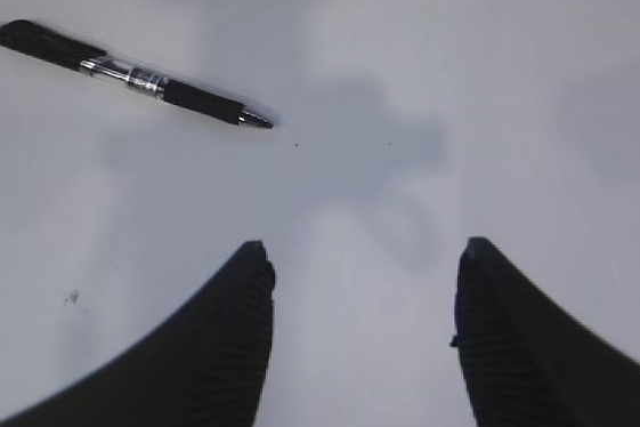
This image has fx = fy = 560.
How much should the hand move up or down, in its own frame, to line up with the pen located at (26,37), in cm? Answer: Up by 0.5cm
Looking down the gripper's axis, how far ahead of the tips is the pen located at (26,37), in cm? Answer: Approx. 17.5cm
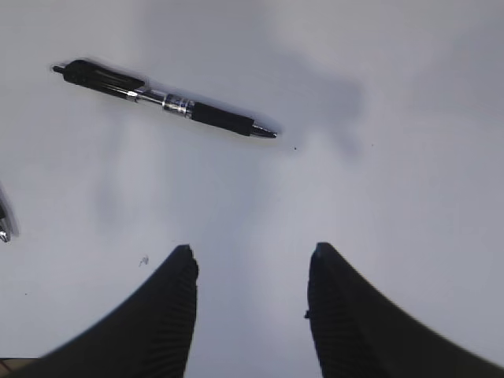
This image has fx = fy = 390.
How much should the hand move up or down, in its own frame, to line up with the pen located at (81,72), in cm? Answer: Up by 3.0cm
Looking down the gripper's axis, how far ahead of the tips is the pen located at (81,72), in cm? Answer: Approx. 15.2cm
